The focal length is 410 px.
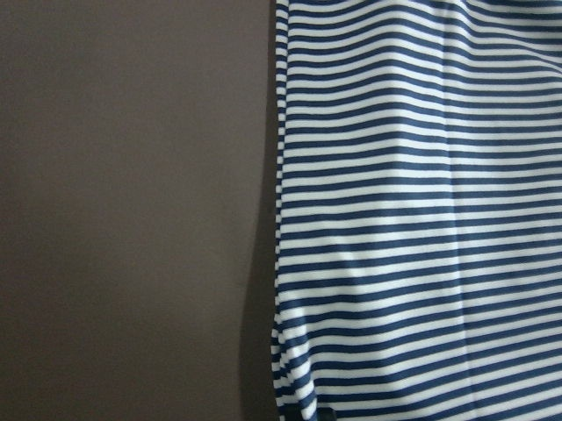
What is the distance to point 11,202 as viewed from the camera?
0.154 meters

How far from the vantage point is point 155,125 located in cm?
16.9

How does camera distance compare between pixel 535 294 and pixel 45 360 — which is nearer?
pixel 45 360

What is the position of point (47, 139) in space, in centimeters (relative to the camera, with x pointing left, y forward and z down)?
(9.1, 16.0, -2.9)

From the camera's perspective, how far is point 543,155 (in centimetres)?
21.4

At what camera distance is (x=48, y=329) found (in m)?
0.148

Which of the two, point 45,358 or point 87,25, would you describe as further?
point 87,25

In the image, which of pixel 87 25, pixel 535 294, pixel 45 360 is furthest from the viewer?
pixel 535 294

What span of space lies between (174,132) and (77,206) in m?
0.048

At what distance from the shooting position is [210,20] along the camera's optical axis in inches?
7.09

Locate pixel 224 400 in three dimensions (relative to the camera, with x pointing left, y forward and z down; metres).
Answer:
(0.022, 0.156, 0.072)

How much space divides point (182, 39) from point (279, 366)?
0.143 m

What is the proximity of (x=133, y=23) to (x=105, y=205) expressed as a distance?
79 mm

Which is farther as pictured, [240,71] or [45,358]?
[240,71]

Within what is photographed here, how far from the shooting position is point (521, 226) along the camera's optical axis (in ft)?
0.670

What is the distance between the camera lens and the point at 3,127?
0.515ft

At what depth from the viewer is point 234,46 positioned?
0.592 ft

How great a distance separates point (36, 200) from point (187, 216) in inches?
2.23

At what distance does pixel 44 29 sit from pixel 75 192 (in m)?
0.069

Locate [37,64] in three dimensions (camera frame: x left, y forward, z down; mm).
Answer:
(98, 163, -60)

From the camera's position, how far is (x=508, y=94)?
0.219 meters

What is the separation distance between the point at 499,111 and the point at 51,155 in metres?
0.215

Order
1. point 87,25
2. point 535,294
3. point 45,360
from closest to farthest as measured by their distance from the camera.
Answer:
point 45,360
point 87,25
point 535,294
